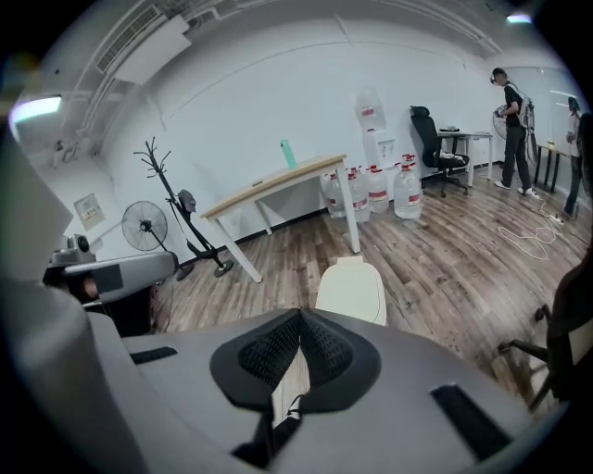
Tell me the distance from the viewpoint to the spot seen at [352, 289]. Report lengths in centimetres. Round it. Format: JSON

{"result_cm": 47}

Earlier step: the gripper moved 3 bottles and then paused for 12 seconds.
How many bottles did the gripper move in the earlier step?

3 bottles

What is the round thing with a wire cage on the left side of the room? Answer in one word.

Fan

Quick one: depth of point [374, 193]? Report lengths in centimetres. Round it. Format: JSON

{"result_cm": 148}

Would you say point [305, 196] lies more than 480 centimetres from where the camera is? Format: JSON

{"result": false}

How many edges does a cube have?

A cube has 12 edges.

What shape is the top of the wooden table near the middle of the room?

Rectangular

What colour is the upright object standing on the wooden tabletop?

It is green.

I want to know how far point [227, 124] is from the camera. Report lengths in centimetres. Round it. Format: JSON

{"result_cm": 138}

